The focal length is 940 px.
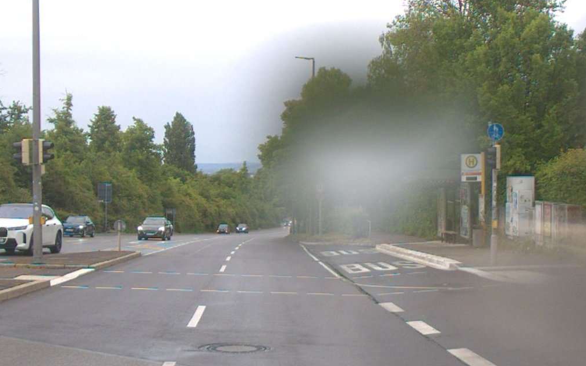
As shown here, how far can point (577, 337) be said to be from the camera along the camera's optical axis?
447 inches

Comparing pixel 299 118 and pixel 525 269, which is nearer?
pixel 525 269

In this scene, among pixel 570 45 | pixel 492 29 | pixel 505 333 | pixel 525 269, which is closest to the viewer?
pixel 505 333

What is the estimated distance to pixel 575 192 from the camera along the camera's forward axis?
88.7ft

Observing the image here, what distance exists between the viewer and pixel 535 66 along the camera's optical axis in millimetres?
31773

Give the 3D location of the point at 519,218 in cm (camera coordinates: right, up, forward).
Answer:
(735, -112, 3069)

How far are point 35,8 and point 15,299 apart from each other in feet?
33.4

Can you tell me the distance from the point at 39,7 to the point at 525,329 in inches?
631

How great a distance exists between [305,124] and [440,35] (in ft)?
73.8

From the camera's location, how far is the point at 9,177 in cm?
6051

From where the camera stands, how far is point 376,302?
17127mm

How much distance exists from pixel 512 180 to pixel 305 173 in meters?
26.8

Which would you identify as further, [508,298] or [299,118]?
[299,118]

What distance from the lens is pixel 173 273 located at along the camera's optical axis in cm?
2333

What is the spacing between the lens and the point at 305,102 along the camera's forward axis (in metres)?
59.1

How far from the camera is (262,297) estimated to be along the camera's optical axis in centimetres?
1783

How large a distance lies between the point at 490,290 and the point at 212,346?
327 inches

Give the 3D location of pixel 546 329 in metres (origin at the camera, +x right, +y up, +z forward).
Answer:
(3.31, -1.83, 12.32)

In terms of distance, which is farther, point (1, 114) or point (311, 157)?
point (1, 114)

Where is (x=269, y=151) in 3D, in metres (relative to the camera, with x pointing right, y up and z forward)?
(-1.50, 1.90, 59.48)

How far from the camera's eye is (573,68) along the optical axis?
107 feet

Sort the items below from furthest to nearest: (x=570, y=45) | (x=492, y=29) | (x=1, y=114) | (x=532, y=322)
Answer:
(x=1, y=114) → (x=570, y=45) → (x=492, y=29) → (x=532, y=322)

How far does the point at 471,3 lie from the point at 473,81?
15.8 feet
